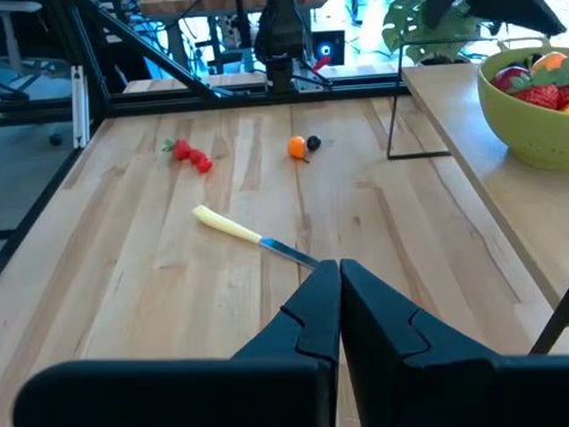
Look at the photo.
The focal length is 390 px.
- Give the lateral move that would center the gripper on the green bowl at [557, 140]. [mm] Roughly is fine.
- 177 millimeters to the right.
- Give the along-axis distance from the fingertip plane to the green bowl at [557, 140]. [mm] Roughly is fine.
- The green bowl at [557, 140] is 198 millimeters ahead.
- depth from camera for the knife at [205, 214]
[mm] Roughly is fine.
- Depth: 519 millimeters.
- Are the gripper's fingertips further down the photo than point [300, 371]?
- No.
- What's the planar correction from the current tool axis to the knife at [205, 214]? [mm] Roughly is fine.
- Shift 148 millimeters to the left and 126 millimeters down.
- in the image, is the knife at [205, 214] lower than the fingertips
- No.
